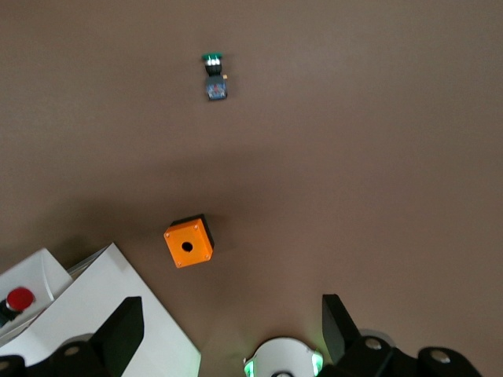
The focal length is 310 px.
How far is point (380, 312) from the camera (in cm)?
69.9
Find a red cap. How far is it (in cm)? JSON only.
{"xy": [20, 298], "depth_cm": 47.5}
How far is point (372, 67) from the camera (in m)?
0.55
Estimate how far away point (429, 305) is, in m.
0.69
